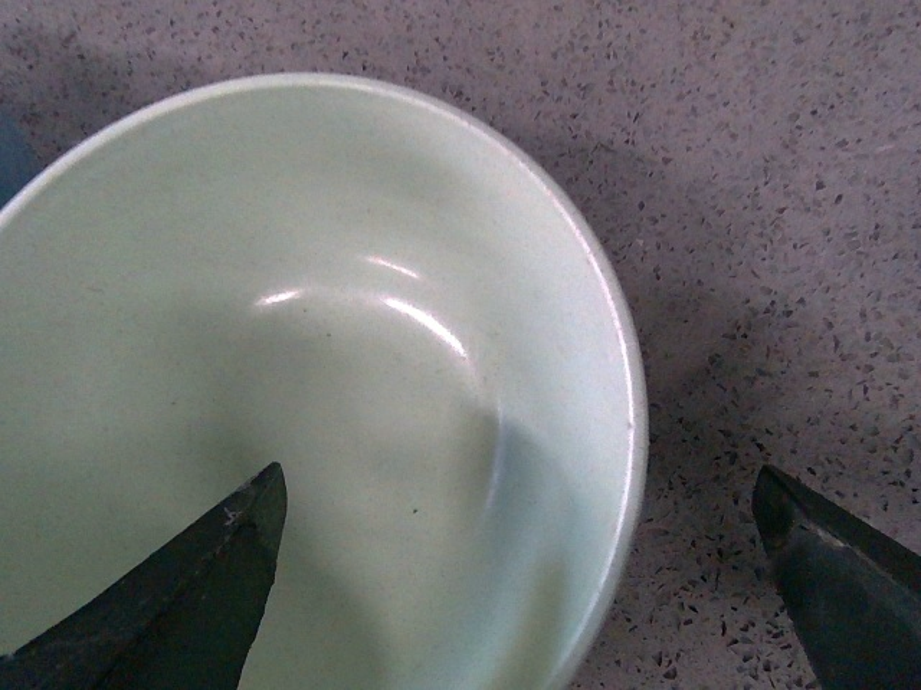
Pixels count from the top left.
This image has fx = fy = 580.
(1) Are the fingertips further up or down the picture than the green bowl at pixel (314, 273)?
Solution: down
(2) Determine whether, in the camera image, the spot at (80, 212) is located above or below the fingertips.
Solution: above
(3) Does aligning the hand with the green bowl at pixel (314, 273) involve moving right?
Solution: no
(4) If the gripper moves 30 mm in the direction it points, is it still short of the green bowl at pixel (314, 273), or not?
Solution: yes
